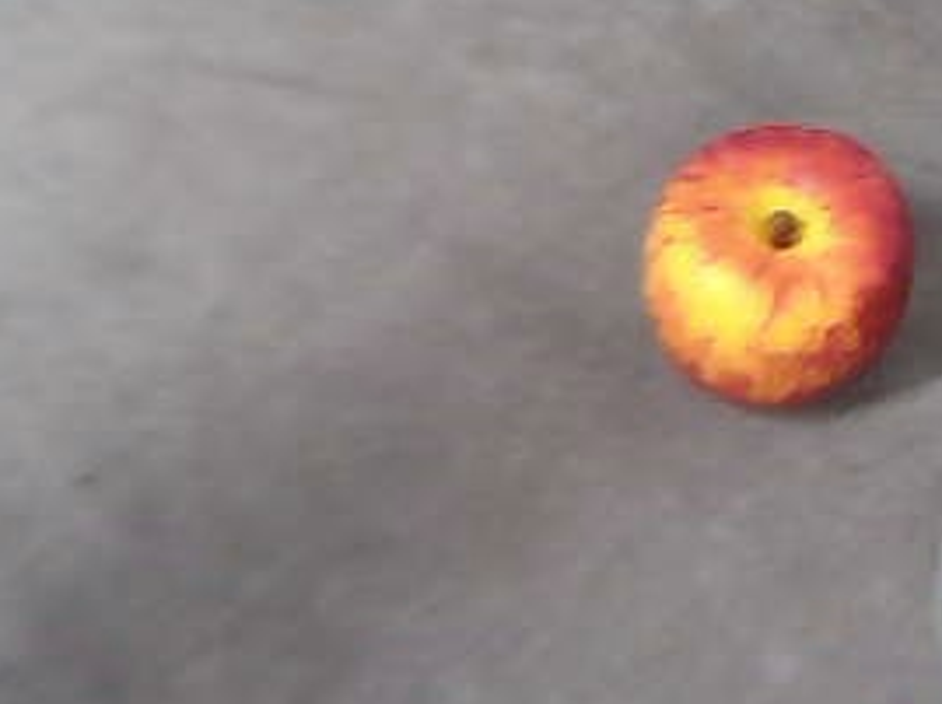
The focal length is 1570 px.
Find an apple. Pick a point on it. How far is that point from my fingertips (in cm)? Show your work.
Where the fingertips would meet: at (436, 562), depth ≈ 13.4 cm
Apple: at (779, 246), depth ≈ 39.6 cm
Forward = object depth - fingertip depth = 39.6 - 13.4 = 26.2 cm
Right of the fingertips ≈ 8.6 cm
Down from the fingertips ≈ -2.9 cm
Straight-line distance = sqrt(forward^2 + right^2 + down^2) = sqrt(26.2^2 + 8.6^2 + (-2.9)^2) = 27.7 cm
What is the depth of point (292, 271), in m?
0.495
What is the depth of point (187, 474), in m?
0.461
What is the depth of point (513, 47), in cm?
52.9
